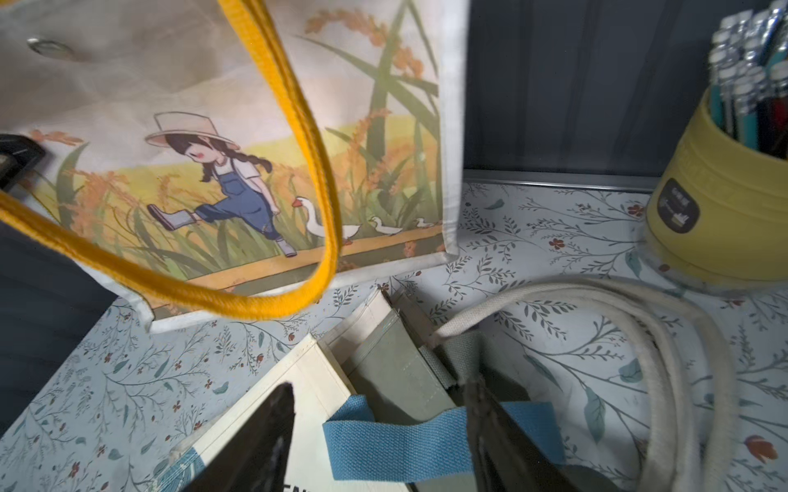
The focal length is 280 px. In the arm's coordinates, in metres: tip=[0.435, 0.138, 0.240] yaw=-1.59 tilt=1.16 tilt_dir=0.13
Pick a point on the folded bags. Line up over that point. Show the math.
Folded bags: at (384, 370)
Spot straight below the gripper: (446, 440)
Offset right in the image ≈ -0.058 m
Offset up in the image ≈ 0.057 m
Image right, in the arm's axes = (cos(yaw), sin(yaw)) = (cos(-1.59), sin(-1.59)) = (-0.019, -1.000)
Image up, in the arm's axes = (-sin(yaw), cos(yaw)) = (1.000, -0.019)
Move = offset right × image right + offset up × image up = -0.058 × (-0.019, -1.000) + 0.057 × (1.000, -0.019) = (0.058, 0.057) m
New position = tip + move = (0.435, 0.138) + (0.058, 0.057) = (0.493, 0.195) m
Distance to move = √(0.058² + 0.057²) = 0.081 m
Lined up already (within 0.02 m)? 0.081 ≥ 0.02, so no
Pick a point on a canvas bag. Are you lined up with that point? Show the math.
Canvas bag: at (214, 170)
Spot straight below the gripper: (446, 440)
Offset right in the image ≈ -0.117 m
Offset up in the image ≈ 0.133 m
Image right, in the arm's axes = (cos(yaw), sin(yaw)) = (cos(-1.59), sin(-1.59)) = (-0.019, -1.000)
Image up, in the arm's axes = (-sin(yaw), cos(yaw)) = (1.000, -0.019)
Move = offset right × image right + offset up × image up = -0.117 × (-0.019, -1.000) + 0.133 × (1.000, -0.019) = (0.135, 0.114) m
New position = tip + move = (0.435, 0.138) + (0.135, 0.114) = (0.570, 0.252) m
Distance to move = √(0.135² + 0.114²) = 0.177 m
Lined up (within 0.02 m)? 0.177 ≥ 0.02, so no
